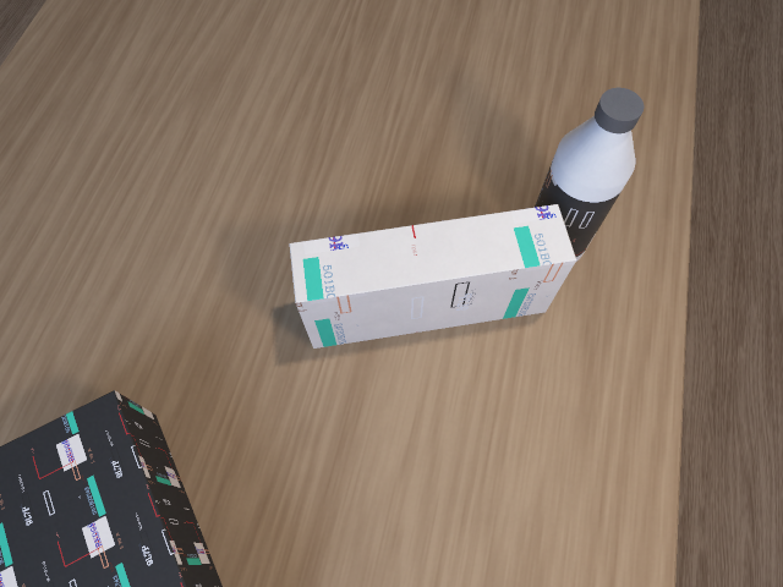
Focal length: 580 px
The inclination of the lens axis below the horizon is 65°.
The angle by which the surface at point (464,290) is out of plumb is 0°.
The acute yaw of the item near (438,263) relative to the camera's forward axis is 82°.
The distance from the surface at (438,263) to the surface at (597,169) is 5.4 inches.
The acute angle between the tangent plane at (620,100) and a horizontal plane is 0°.
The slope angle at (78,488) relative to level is 0°.
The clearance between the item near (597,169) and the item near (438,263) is 0.3 inches.
